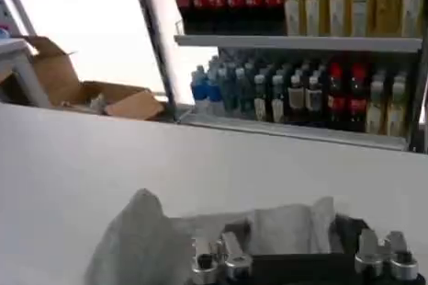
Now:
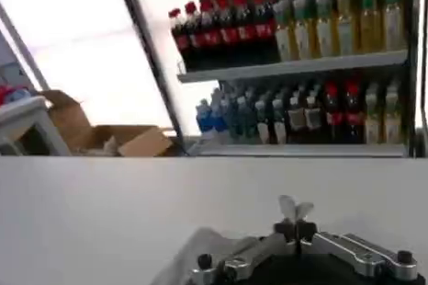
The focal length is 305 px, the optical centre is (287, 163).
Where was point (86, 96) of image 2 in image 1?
[76, 48]
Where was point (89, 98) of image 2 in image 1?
[78, 50]
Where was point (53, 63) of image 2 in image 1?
[41, 7]
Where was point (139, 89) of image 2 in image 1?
[133, 47]
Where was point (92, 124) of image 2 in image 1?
[79, 78]
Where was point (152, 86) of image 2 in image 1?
[146, 45]
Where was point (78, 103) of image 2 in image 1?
[66, 54]
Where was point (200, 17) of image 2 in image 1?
out of view
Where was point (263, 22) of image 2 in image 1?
out of view
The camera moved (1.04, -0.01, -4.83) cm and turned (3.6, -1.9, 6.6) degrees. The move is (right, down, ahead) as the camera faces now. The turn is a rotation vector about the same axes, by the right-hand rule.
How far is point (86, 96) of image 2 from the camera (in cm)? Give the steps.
Match in image 1: (76, 48)
Lens distortion: small
Without the rotation = (76, 48) rotated by (-3.6, 1.9, -6.6) degrees = (84, 95)
Disparity in x = 84 − 86 = -2 px, too small to triangulate
Depth ≈ 245.5 cm
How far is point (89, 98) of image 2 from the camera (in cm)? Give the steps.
Match in image 1: (78, 50)
Lens distortion: small
Without the rotation = (78, 50) rotated by (-3.6, 1.9, -6.6) degrees = (86, 96)
Disparity in x = 86 − 89 = -3 px, too small to triangulate
Depth ≈ 245.7 cm
